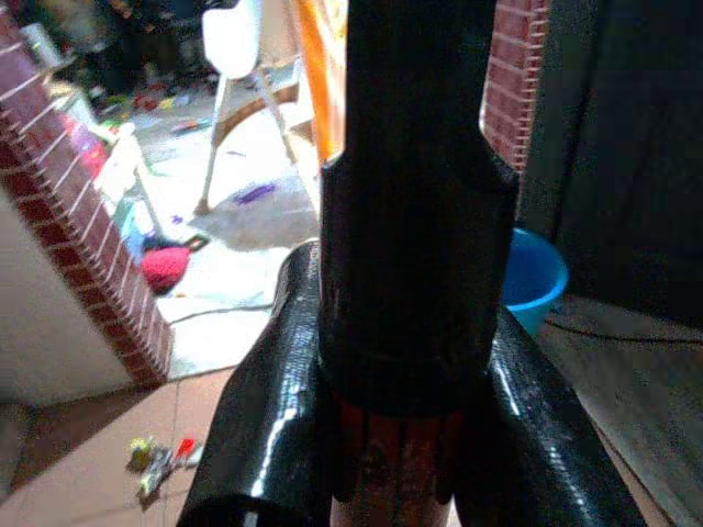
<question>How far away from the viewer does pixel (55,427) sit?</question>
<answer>About 38.4 inches</answer>
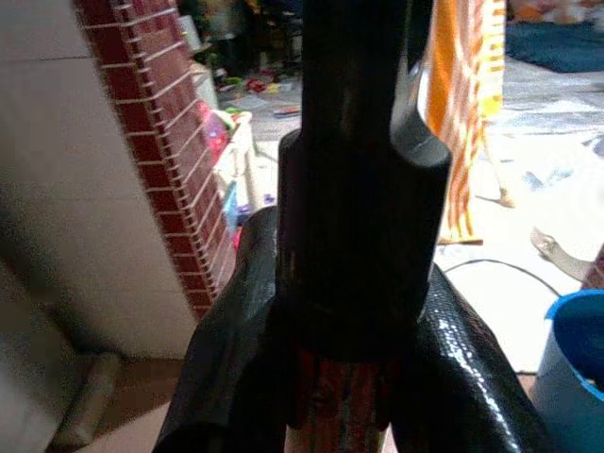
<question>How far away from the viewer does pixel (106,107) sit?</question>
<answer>About 21.7 inches</answer>
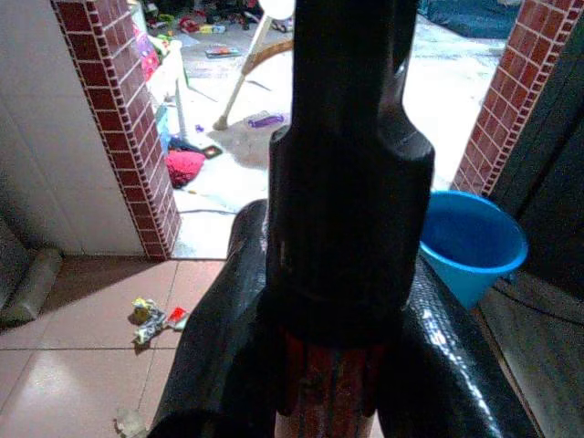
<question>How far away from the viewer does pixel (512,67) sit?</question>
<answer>About 32.7 inches</answer>
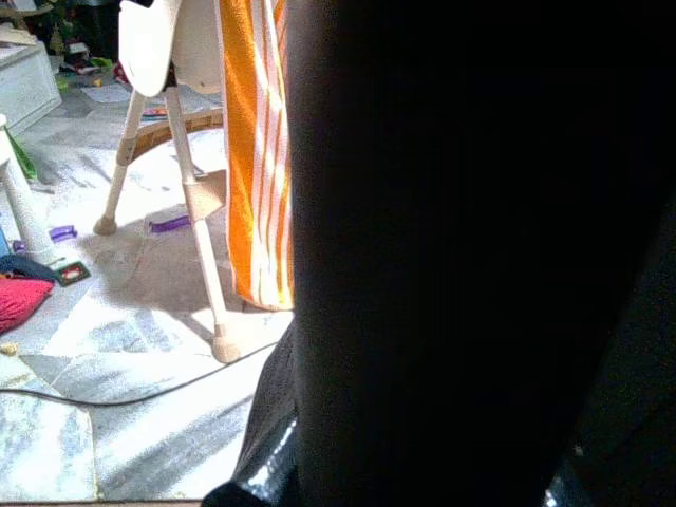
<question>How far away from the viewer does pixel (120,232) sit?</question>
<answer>About 50.0 inches</answer>
